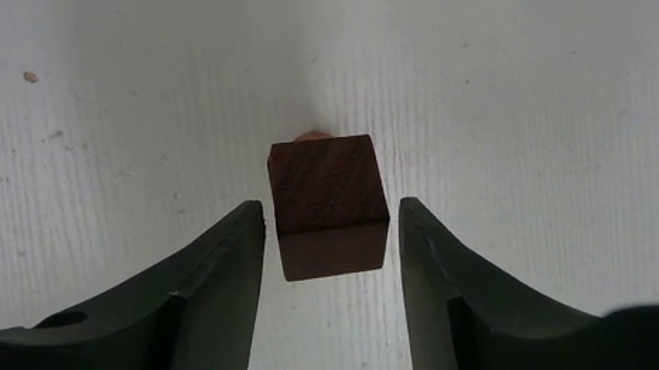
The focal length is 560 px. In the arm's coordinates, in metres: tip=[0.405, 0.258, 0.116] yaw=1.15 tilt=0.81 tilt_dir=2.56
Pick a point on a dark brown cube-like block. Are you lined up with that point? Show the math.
Dark brown cube-like block: pixel (327, 182)
Going straight down, the gripper lands at: (331, 213)
Error right in the picture ≈ -0.001 m
Error up in the picture ≈ 0.009 m
Picture right, in the arm's axes = (cos(yaw), sin(yaw)) = (cos(1.15), sin(1.15)) = (0.408, 0.913)
Picture up, in the arm's axes = (-sin(yaw), cos(yaw)) = (-0.913, 0.408)
Move = error right * picture right + error up * picture up = -0.001 * (0.408, 0.913) + 0.009 * (-0.913, 0.408) = (-0.009, 0.003) m
Goal = tip + move = (0.405, 0.258) + (-0.009, 0.003) = (0.396, 0.261) m
Length of the move = sqrt((-0.009)^2 + 0.003^2) = 0.009 m
Lined up (within 0.02 m)? 0.009 < 0.02, so yes
